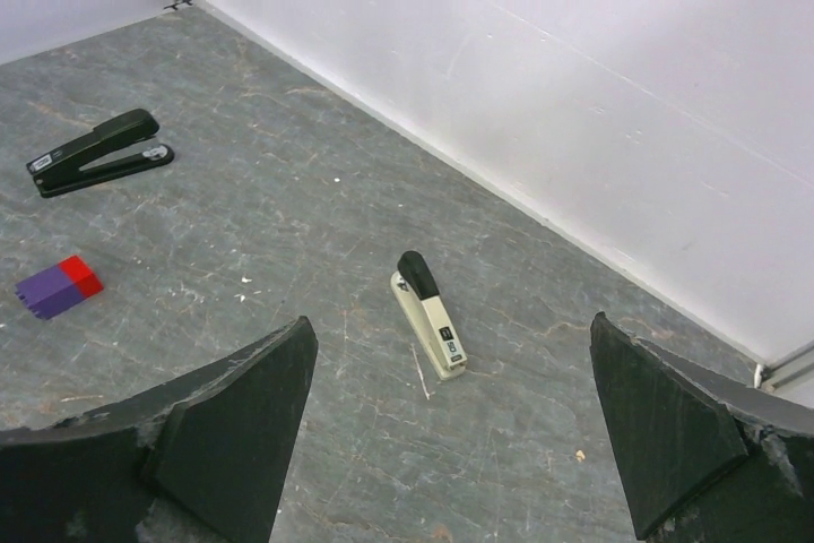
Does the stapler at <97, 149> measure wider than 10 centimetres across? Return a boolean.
False

